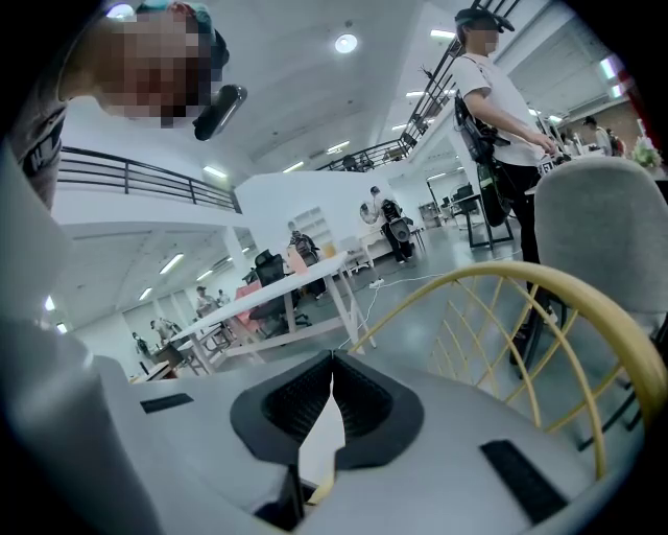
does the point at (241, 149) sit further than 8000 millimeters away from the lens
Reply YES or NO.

NO

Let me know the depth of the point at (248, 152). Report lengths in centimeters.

483.5 centimeters

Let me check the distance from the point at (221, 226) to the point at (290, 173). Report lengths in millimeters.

2082 millimeters

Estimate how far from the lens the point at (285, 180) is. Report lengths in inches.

140.2 inches

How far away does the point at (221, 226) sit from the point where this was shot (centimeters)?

295.5 centimeters

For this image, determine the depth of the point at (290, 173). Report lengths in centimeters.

354.0 centimeters

